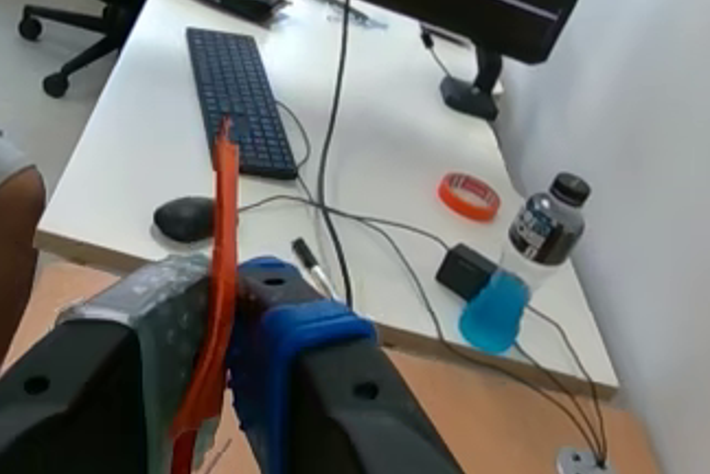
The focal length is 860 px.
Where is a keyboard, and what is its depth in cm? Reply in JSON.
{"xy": [231, 77], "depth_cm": 125.0}
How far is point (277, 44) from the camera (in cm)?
142.3
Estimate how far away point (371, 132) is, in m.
1.29
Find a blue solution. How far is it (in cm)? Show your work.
Position in the image: (494, 314)
Edges: (477, 348), (514, 275)
Size in pixels = sqrt((514 - 477)^2 + (348 - 275)^2) = 82 px
Physical size: about 9.4 cm
Distance = focal length * physical size / size in pixels = 860 * 9.4 / 82 = 98.6 cm
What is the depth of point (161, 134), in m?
1.10
